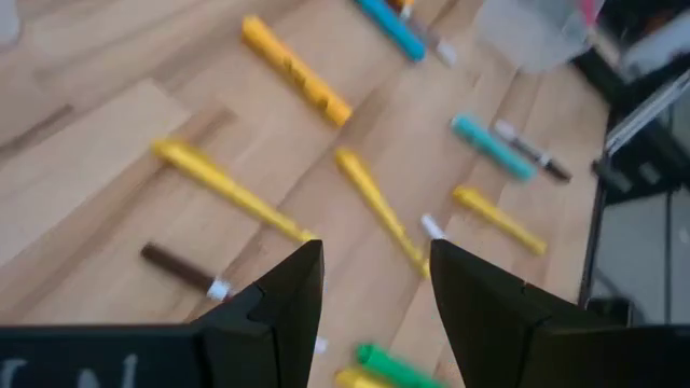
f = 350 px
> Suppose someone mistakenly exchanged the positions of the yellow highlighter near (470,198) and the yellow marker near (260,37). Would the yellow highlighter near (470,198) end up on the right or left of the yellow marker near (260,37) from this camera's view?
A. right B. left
B.
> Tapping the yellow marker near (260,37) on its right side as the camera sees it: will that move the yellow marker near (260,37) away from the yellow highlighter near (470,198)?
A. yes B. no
A.
